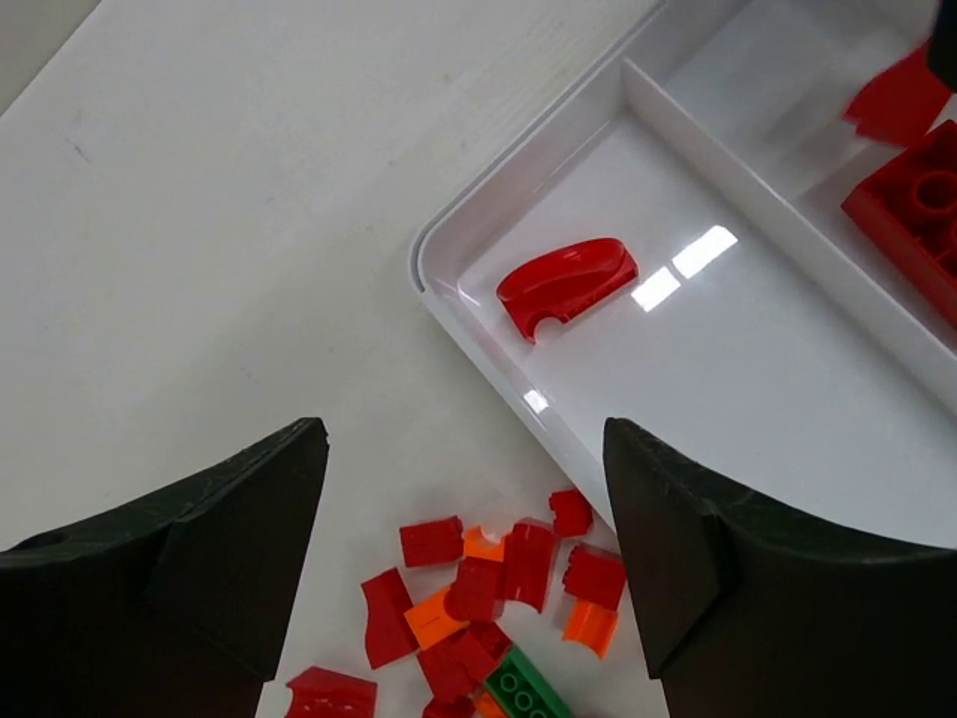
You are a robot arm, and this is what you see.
1. Imagine someone sliding the green brick at pixel (519, 688) over to the white tray at pixel (703, 141). Right or left, in the image?
right
2. Vertical direction only, in the image: which way is the green brick at pixel (519, 688) from the white tray at pixel (703, 141), up or down?
down
